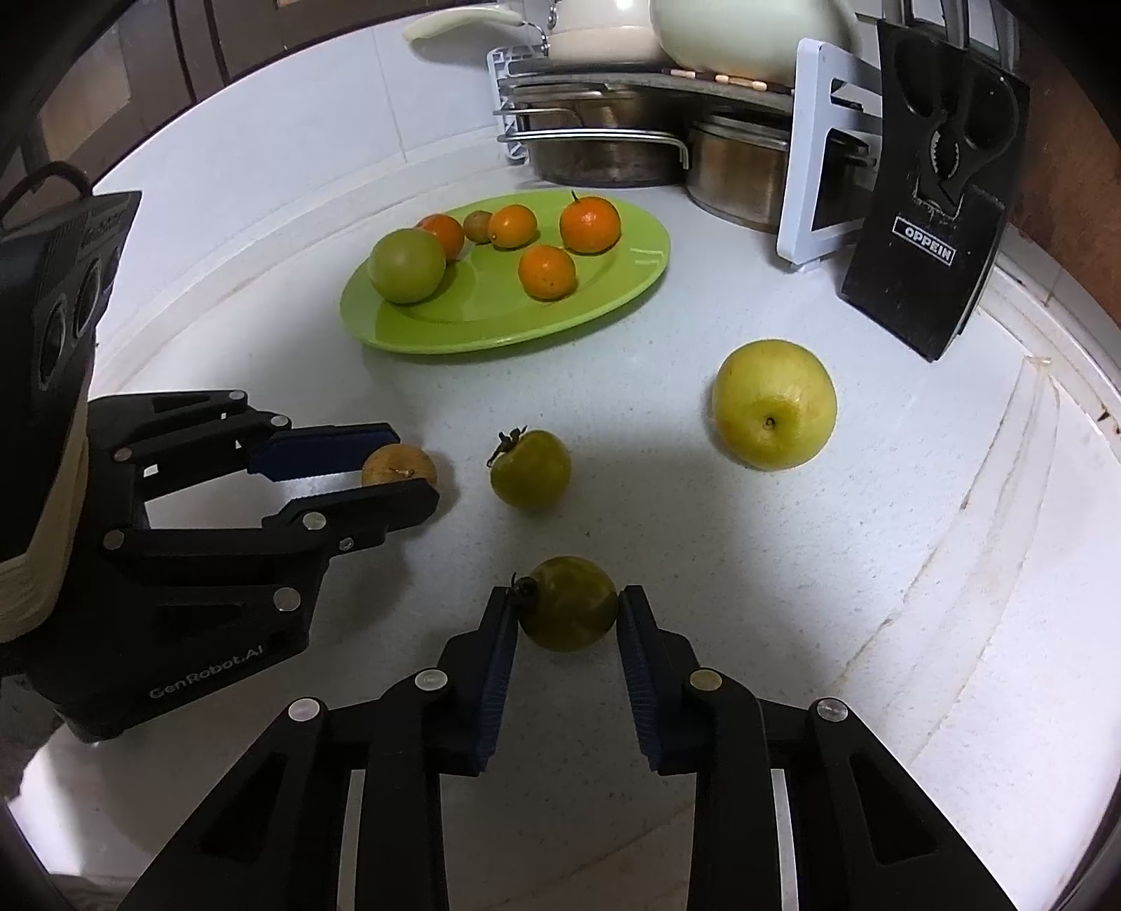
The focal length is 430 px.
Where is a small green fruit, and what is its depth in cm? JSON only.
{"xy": [572, 612], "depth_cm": 11.0}
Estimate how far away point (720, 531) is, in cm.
15.0
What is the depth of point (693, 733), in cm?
6.6
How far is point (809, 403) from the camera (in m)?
0.13
